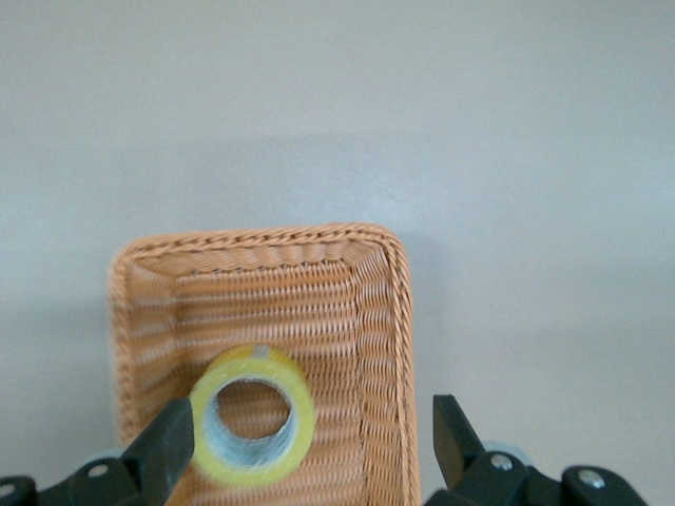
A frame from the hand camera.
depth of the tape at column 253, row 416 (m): 0.39
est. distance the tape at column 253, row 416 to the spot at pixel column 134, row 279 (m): 0.17
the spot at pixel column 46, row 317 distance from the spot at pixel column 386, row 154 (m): 0.35
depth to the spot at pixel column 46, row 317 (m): 0.37
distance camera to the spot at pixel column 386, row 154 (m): 0.41
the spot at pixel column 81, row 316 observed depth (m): 0.37
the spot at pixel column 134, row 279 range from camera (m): 0.34
